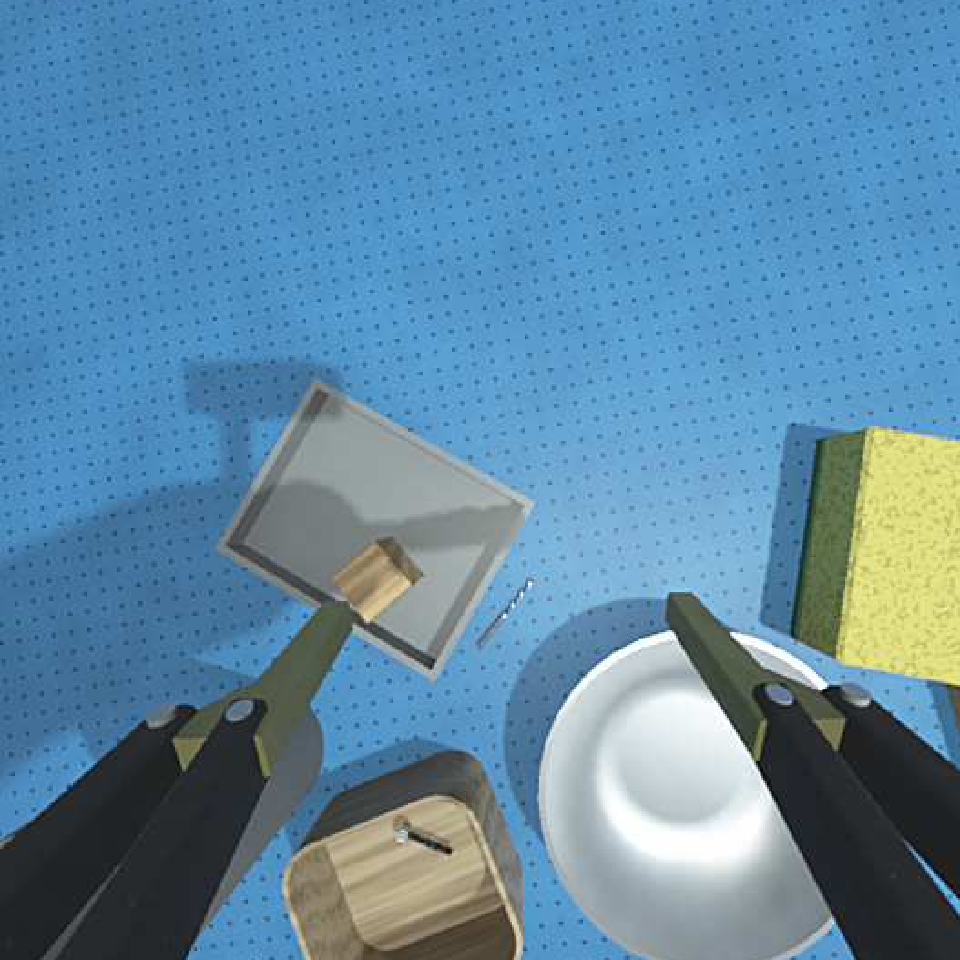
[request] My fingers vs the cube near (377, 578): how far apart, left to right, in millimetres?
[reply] 64 mm left.
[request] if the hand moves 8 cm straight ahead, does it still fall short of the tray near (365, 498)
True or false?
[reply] True.
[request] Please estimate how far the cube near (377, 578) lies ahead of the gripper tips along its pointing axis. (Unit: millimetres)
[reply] 74 mm.
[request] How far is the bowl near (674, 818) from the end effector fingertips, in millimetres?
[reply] 192 mm.
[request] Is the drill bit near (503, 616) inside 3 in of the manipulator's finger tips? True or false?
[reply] False.
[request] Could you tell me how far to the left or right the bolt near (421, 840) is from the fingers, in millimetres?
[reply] 46 mm left.
